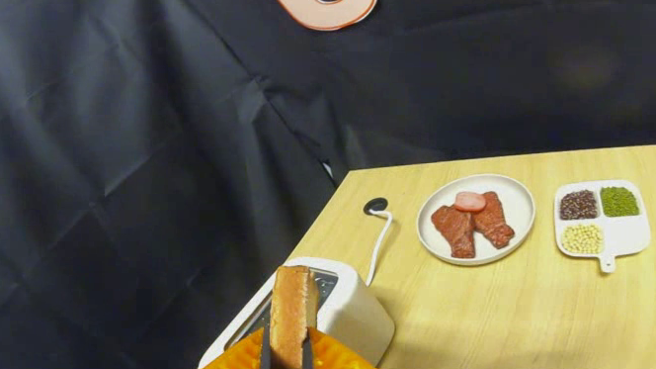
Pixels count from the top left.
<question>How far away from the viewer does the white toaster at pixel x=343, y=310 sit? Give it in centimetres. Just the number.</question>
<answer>29.5</answer>
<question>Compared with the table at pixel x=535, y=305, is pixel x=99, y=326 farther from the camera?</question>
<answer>yes</answer>
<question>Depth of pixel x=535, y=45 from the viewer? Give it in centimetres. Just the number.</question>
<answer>48.7</answer>
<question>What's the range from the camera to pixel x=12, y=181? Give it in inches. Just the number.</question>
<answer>20.3</answer>
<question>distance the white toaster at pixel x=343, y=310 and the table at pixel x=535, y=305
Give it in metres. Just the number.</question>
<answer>0.263</answer>
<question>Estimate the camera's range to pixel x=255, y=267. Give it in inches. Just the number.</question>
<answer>38.6</answer>
